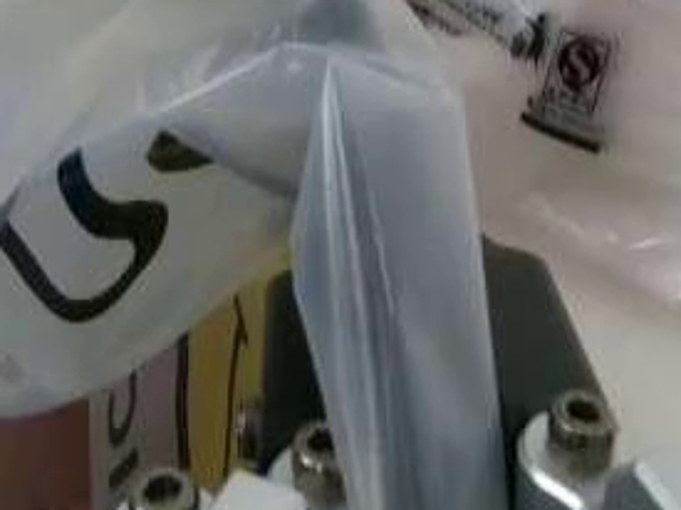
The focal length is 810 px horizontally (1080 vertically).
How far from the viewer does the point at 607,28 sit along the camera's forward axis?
0.350 metres

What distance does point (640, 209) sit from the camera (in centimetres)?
38.0

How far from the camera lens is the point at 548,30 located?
364 mm

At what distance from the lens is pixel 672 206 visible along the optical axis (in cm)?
37.5

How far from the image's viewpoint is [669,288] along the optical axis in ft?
1.289

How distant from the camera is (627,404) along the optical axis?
1.416ft

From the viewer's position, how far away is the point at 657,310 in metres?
0.404
